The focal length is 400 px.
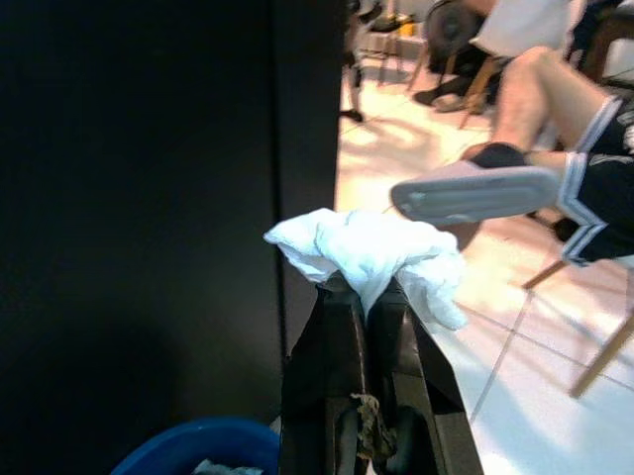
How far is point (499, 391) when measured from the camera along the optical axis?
92.8 cm

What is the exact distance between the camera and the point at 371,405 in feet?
0.214

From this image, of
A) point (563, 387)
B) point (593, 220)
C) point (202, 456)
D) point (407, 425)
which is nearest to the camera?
point (407, 425)

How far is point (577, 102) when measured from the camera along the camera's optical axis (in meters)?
0.895

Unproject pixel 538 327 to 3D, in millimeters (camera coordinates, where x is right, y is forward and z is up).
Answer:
(601, 1089, -255)

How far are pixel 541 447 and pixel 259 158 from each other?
0.826 metres

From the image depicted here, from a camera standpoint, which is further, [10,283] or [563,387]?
[563,387]

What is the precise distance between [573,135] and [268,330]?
0.806 metres

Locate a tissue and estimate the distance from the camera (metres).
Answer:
[371, 247], 0.092 metres

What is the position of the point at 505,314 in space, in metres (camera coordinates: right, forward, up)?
(0.526, 1.120, -0.226)

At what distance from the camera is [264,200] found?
0.544 m

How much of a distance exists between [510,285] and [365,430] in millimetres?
1293

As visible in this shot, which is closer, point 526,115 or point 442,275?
point 442,275

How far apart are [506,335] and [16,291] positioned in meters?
1.069

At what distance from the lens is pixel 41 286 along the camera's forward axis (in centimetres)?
34.7

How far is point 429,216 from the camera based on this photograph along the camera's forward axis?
754mm

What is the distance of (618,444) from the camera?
0.839m

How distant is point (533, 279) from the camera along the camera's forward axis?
1.196 meters
